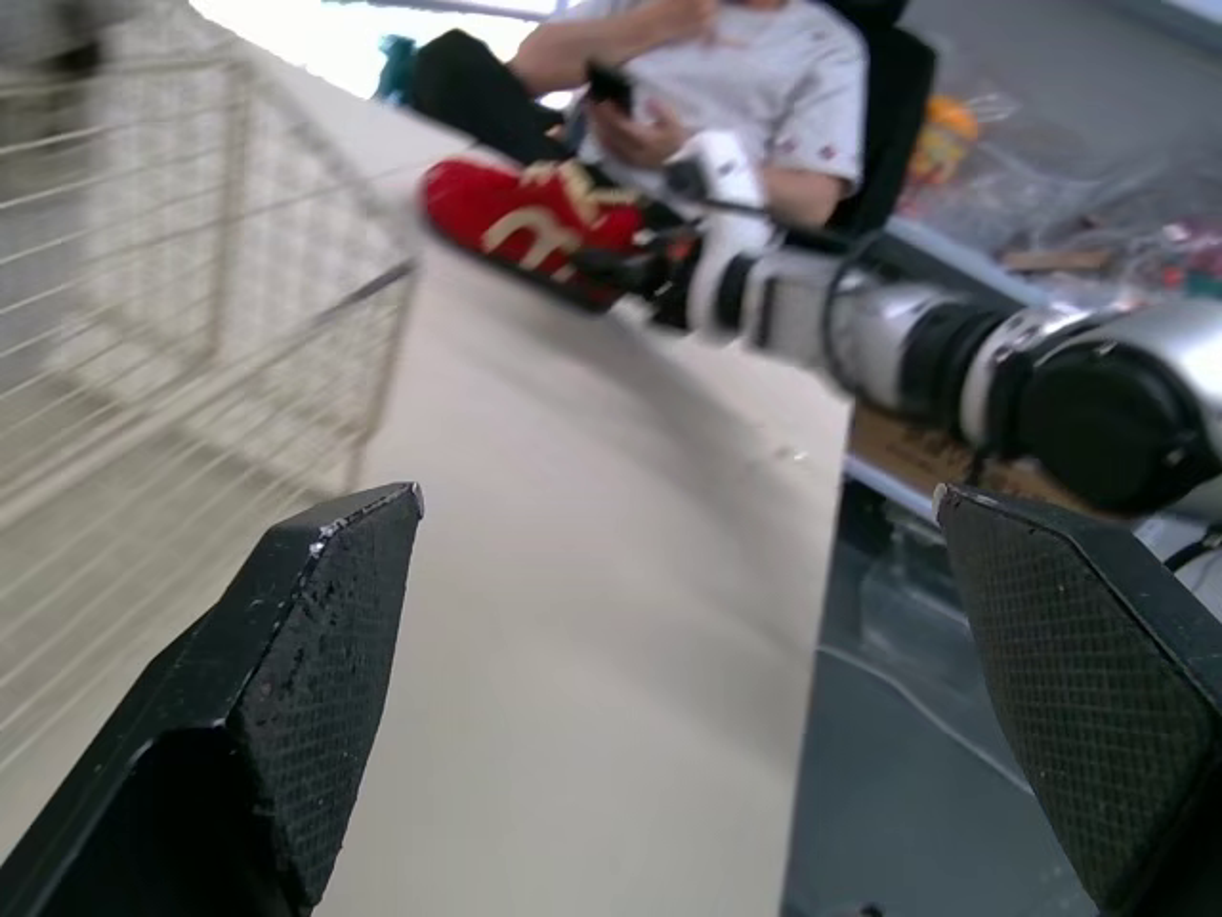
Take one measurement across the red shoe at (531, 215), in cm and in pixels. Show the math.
Real size ≈ 7.0 cm
Edge pixels: (508, 265), (556, 163)
Size in pixels = √((556 − 508)² + (265 − 163)²) = 113 px
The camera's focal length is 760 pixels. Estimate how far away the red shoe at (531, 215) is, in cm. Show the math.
Depth = focal length × real size ÷ size in pixels = 760 × 7.0 ÷ 113 = 47.1 cm
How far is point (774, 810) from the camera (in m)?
0.260
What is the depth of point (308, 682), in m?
0.067
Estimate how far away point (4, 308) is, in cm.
18.8
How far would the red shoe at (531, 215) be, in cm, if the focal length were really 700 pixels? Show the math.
Depth = focal length × real size ÷ size in pixels = 700 × 7.0 ÷ 113 = 43.4 cm
